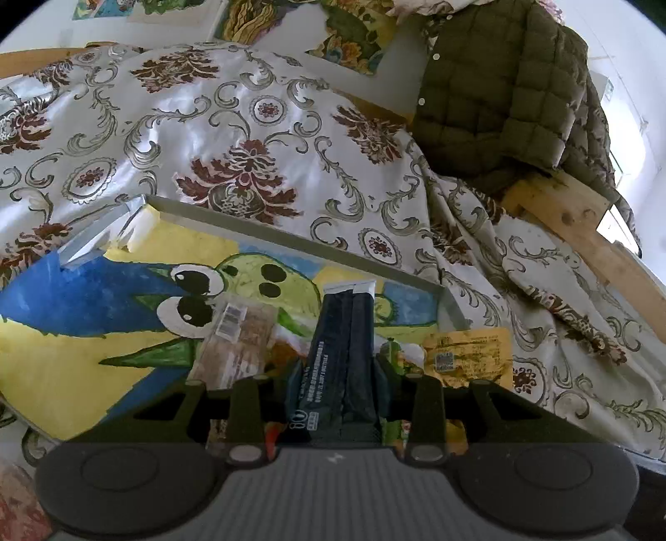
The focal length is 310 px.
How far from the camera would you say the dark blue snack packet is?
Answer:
roughly 14.0 centimeters
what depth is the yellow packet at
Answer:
roughly 19.3 centimeters
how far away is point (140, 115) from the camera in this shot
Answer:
roughly 31.1 centimeters
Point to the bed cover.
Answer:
(250, 125)
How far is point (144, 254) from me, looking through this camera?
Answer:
roughly 24.1 centimeters
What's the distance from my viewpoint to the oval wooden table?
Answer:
This photo doesn't show any oval wooden table.
